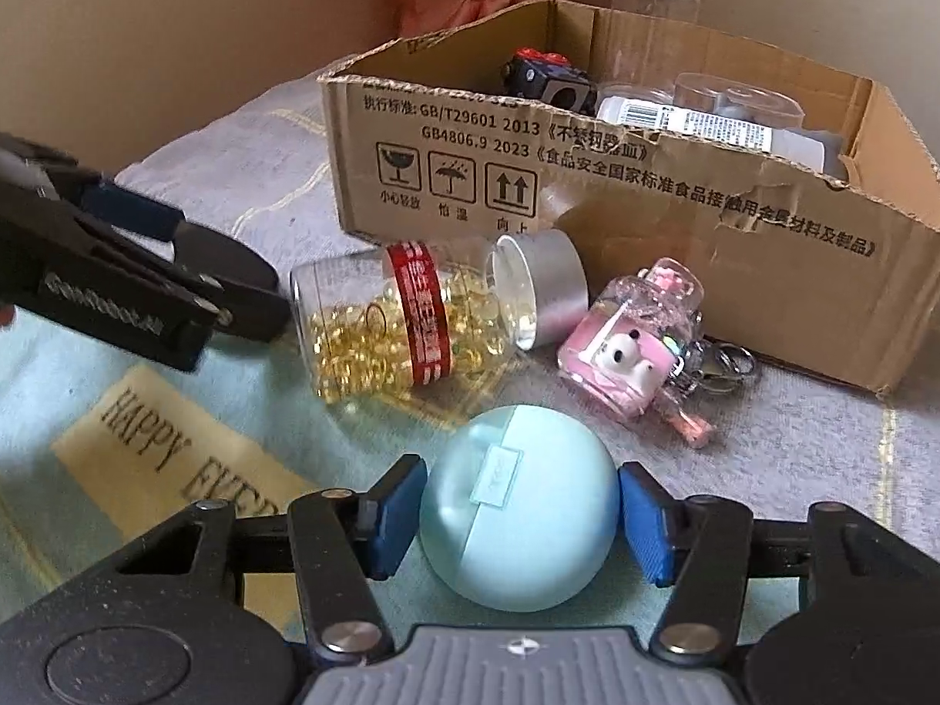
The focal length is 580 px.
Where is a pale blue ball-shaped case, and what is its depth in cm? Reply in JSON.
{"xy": [518, 520], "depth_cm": 12.2}
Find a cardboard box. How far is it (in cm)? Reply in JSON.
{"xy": [827, 276], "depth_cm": 17.3}
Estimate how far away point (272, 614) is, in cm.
13.1
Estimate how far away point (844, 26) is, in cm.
67.1
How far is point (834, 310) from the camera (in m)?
0.179
